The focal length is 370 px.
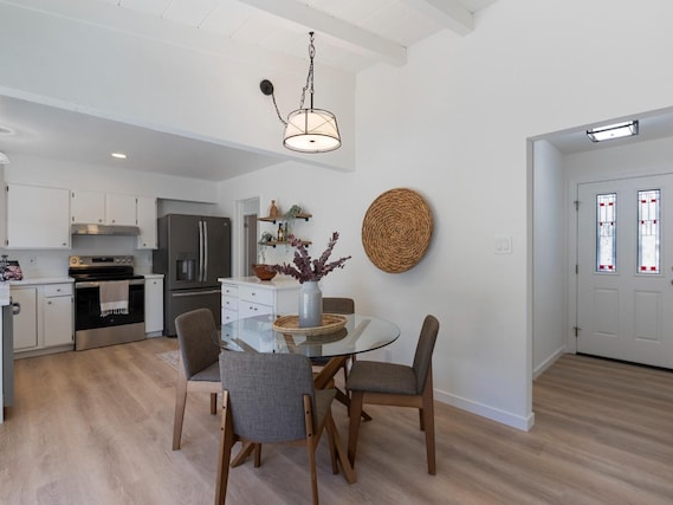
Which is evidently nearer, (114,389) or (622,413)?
(622,413)

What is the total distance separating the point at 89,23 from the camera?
2.19 metres

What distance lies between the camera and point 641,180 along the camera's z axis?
12.2 feet

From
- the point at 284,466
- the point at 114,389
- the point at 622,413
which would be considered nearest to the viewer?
the point at 284,466

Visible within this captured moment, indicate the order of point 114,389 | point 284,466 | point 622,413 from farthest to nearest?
point 114,389 → point 622,413 → point 284,466

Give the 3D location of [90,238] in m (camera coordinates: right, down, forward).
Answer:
(-3.29, -0.19, 4.96)

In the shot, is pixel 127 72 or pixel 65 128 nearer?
pixel 127 72

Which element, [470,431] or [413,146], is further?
[413,146]

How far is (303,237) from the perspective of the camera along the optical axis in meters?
4.27

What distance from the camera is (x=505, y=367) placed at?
2.52 m

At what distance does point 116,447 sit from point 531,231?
9.79ft

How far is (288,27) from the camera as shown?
100.0 inches

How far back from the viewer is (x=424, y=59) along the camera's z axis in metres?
2.92

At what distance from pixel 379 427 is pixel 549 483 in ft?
3.35

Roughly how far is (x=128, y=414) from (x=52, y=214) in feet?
9.92

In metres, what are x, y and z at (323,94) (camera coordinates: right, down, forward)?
(-0.11, -1.42, 3.27)

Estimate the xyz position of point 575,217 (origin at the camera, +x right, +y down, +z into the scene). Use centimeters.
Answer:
(278, -41, 420)

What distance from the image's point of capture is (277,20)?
247 centimetres

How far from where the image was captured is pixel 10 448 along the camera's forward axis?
2.28 m

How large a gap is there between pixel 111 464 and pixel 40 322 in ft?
9.91

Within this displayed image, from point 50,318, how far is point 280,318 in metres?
3.40

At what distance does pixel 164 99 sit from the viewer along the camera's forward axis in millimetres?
2443

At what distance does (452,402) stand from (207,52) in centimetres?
318
